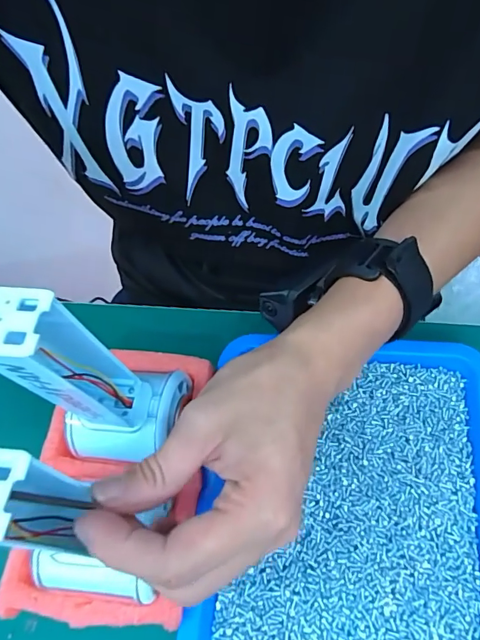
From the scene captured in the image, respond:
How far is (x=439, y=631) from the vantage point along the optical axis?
0.21m

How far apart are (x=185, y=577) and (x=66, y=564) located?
92 millimetres

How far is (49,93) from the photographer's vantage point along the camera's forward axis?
243 mm

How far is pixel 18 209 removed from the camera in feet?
2.17

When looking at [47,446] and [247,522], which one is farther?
[47,446]

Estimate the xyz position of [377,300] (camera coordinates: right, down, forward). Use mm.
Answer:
(70, -9, 217)

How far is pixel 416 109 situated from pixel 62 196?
60.3cm

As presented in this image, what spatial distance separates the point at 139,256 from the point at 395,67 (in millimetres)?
285

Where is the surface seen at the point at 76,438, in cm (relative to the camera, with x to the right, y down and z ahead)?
(-8.7, 6.5, 24.3)

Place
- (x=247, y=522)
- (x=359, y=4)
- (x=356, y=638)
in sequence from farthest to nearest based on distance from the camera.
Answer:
(x=356, y=638) > (x=359, y=4) > (x=247, y=522)

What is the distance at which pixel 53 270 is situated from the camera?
707 mm

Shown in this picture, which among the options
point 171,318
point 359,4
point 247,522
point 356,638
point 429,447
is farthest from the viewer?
point 171,318

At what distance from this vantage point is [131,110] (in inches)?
9.92

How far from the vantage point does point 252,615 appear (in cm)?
23.1

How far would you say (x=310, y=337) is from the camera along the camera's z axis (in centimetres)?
19.9

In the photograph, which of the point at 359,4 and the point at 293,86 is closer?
the point at 359,4

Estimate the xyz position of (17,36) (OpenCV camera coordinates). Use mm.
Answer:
(-99, -128, 219)

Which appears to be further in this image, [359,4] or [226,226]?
[226,226]

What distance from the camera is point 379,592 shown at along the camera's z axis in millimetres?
226

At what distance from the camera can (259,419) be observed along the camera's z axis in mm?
169

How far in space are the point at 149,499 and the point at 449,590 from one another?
0.570 feet

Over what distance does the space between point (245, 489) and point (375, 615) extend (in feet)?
0.46

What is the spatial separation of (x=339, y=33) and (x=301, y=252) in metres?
0.14
